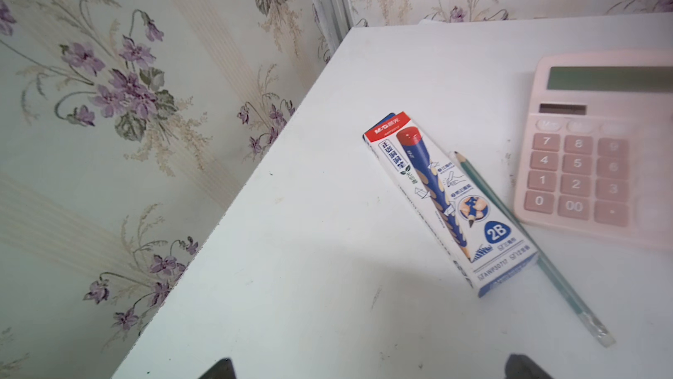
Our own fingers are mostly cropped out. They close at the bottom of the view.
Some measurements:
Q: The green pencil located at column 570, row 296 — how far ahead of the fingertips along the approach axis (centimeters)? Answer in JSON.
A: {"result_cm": 7.7}
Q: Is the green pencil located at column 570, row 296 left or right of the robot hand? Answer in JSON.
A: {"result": "right"}
